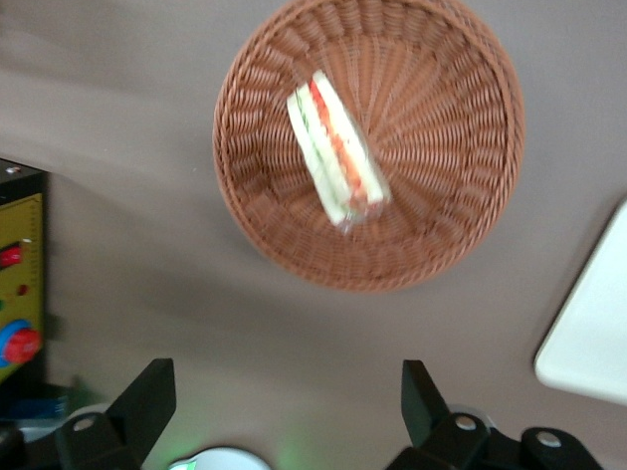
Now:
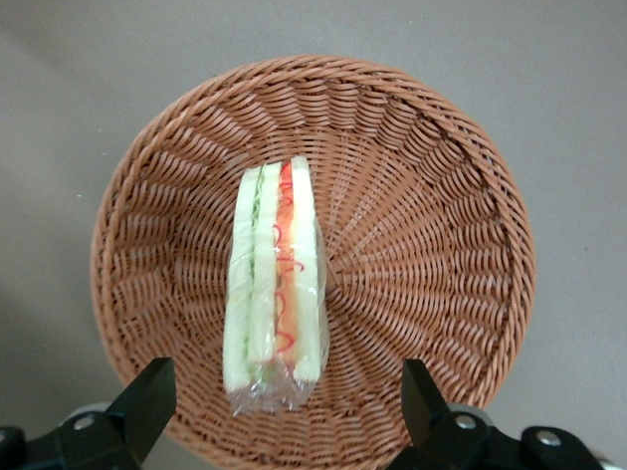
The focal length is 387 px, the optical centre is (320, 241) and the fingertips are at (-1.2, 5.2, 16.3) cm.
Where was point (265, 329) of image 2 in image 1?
[341, 183]
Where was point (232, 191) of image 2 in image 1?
[284, 118]
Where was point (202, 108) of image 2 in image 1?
[243, 72]
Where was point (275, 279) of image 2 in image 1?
[335, 155]
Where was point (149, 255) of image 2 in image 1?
[254, 184]
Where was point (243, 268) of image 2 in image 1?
[313, 158]
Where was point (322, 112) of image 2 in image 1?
[318, 34]
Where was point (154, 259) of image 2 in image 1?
[258, 185]
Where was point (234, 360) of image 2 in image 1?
[332, 207]
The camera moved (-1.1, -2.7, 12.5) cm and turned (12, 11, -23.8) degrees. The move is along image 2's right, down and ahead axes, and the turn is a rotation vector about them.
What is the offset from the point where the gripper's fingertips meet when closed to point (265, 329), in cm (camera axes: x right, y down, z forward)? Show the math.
In image 1: (341, 183)
Lens distortion: small
Corrected for the turn = (341, 183) rotated by (-12, -11, 23.8) degrees = (273, 260)
Parallax in y = 260 - 329 = -69 px
Pixels from centre = 260 - 241 = 19 px
Depth = (focal length * move down - pixels from centre * move ahead) / parallax = (387 * (-2.7) - 19 * 12.5) / (-69) = (-1044.9 - 237.5) / (-69) = -1282.4 / (-69) = 18.6 cm
Right of the camera = (x - centre x) * depth / focal length = (265 - 320) * 18.6 / 387 = -2.6 cm
Down from the camera = (y - centre y) * depth / focal length = (329 - 241) * 18.6 / 387 = 4.2 cm
Offset = (right, down, depth) - fingertips = (-2.6, 4.2, 18.6) - (-1.2, 5.2, 16.3) = (-1.4, -1.0, 2.3) cm
If I closed now, would that point be between the fingertips? no
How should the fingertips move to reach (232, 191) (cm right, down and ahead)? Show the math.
In image 1: (284, 118)
Lens distortion: small
Corrected for the turn = (284, 118) rotated by (-12, -11, 23.8) degrees = (248, 180)
Parallax in x = 248 - 232 = 16 px
Pixels from centre = 248 - 320 = -72 px
Depth = (focal length * move right - pixels from centre * move ahead) / parallax = (387 * (-1.1) - (-72) * 12.5) / 16 = (-425.7 - (-900)) / 16 = 474.3 / 16 = 29.6 cm
Right of the camera = (x - centre x) * depth / focal length = (232 - 320) * 29.6 / 387 = -6.7 cm
Down from the camera = (y - centre y) * depth / focal length = (191 - 241) * 29.6 / 387 = -3.8 cm
Offset = (right, down, depth) - fingertips = (-6.7, -3.8, 29.6) - (-1.2, 5.2, 16.3) = (-5.5, -9.0, 13.3) cm
If I closed now, would that point be between the fingertips? no
